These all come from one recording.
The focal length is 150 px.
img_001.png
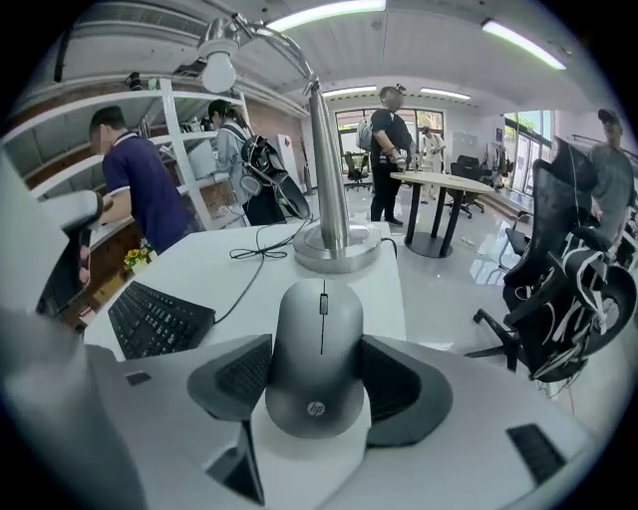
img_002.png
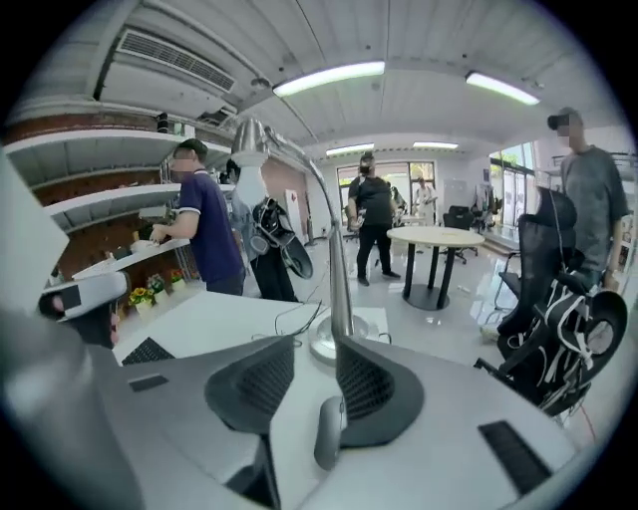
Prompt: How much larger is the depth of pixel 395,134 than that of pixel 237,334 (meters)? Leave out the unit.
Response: 2.46

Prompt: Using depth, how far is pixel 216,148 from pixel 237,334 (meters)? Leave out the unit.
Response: 1.76

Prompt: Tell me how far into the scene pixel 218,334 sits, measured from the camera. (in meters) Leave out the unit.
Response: 0.37

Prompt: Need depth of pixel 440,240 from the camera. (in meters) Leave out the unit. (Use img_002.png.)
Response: 1.03

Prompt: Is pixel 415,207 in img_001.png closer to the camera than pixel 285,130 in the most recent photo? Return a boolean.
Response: true

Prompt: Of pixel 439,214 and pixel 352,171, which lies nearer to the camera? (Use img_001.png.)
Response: pixel 439,214

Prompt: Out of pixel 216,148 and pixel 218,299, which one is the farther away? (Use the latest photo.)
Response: pixel 216,148

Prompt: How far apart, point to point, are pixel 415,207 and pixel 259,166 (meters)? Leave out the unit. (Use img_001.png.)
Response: 1.48

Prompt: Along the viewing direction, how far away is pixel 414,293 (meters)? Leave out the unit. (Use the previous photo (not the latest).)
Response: 1.06

